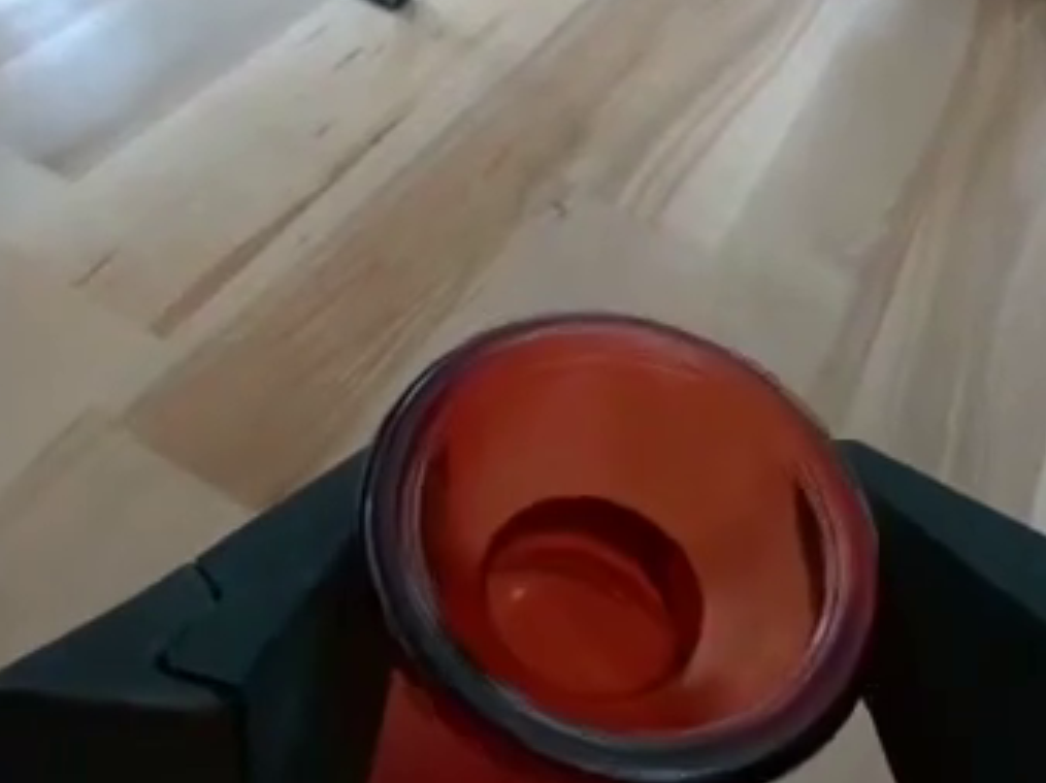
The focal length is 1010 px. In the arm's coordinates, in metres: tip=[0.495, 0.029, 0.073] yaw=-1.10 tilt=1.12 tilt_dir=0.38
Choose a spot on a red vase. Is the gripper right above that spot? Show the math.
Red vase: pixel (617, 530)
Where the gripper would land: (631, 486)
Error right in the picture ≈ -0.003 m
Error up in the picture ≈ -0.008 m
Picture right, in the arm's axes = (cos(yaw), sin(yaw)) = (cos(-1.10), sin(-1.10)) = (0.454, -0.891)
Picture up, in the arm's axes = (-sin(yaw), cos(yaw)) = (0.891, 0.454)
Move = error right * picture right + error up * picture up = -0.003 * (0.454, -0.891) + (-0.008) * (0.891, 0.454) = (-0.008, -0.001) m
Goal = tip + move = (0.495, 0.029) + (-0.008, -0.001) = (0.487, 0.028) m
Length of the move = sqrt((-0.008)^2 + (-0.001)^2) = 0.008 m
Lined up (within 0.02 m)? 0.008 < 0.02, so yes
